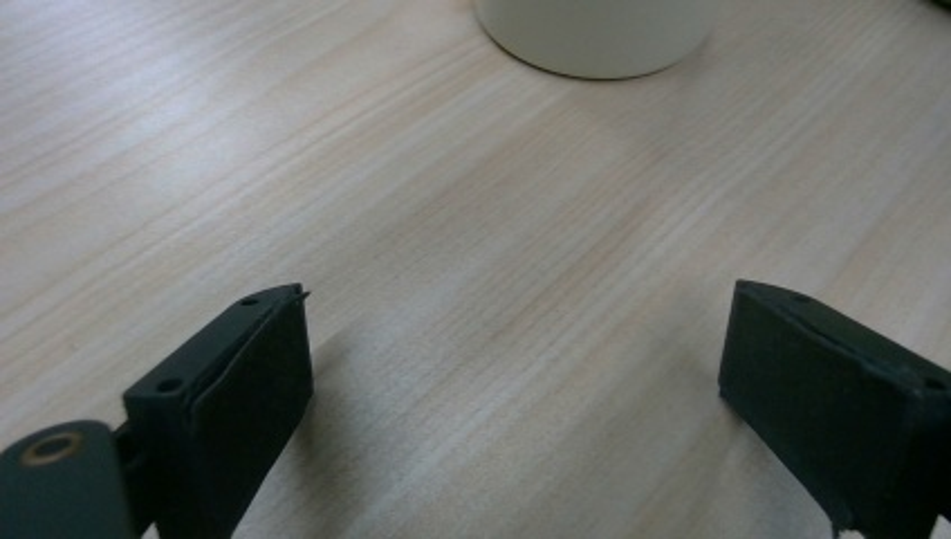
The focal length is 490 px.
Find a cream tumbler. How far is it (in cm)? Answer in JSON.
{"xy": [595, 34], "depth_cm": 13.5}
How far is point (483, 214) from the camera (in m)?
0.12
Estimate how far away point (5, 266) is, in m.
0.12
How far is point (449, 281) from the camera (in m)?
0.11
